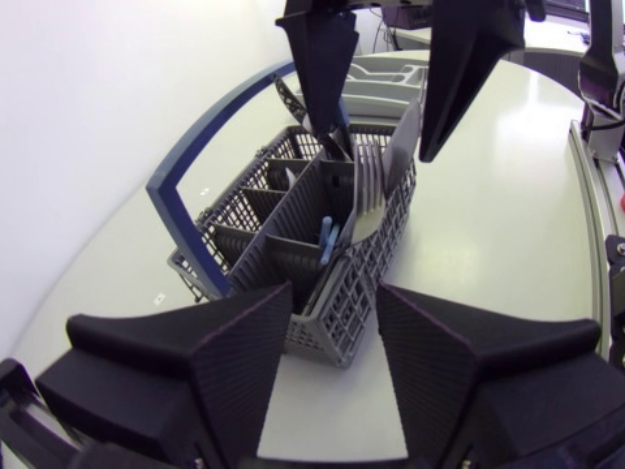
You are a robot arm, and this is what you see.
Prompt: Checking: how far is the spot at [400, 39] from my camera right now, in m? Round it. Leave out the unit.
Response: 1.19

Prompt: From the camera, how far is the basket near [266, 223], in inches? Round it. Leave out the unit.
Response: 9

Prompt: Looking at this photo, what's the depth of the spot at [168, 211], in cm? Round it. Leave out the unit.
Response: 15

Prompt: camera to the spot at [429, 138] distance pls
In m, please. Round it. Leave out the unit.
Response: 0.12

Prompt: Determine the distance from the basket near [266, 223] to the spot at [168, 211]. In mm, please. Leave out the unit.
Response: 95

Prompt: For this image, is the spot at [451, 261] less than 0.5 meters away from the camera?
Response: Yes.

